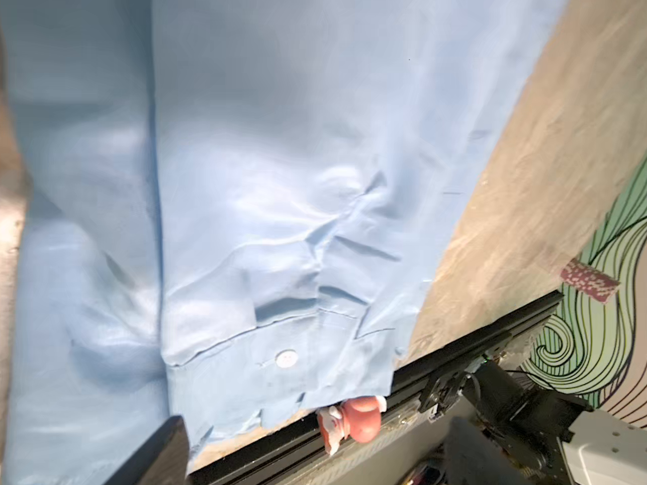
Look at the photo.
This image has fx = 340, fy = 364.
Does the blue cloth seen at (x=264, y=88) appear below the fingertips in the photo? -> No.
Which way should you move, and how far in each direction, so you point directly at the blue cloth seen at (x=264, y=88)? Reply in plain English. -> The sideways and vertical offset from the gripper's axis to the blue cloth is 1.5 centimeters to the left and 7.9 centimeters up.
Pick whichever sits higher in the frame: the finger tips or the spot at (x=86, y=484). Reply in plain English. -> In the frame, the finger tips appear higher than the spot at (x=86, y=484).
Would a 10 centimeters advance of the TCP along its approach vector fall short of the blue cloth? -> No.
